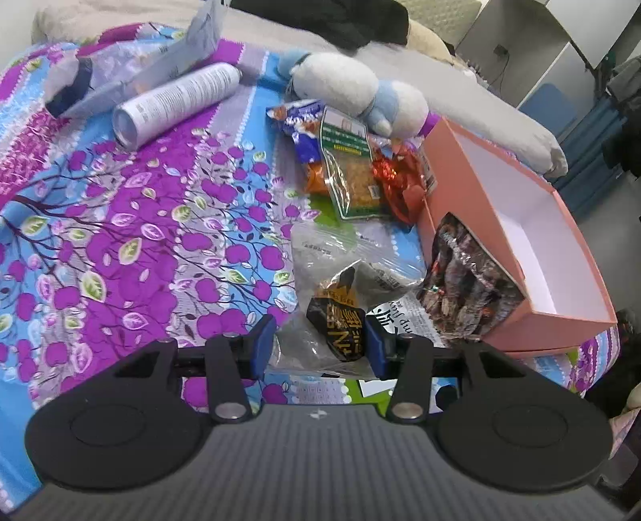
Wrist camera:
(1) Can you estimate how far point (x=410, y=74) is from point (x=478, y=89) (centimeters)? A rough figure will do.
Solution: 40 centimeters
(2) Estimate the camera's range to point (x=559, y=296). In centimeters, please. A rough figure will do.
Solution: 43 centimeters
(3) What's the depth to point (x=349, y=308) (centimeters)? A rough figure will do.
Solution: 14 centimeters
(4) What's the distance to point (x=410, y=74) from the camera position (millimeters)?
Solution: 658 millimeters
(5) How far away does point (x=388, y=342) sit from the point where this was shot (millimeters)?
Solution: 109 millimeters
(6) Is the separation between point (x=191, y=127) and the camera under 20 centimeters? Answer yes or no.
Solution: no
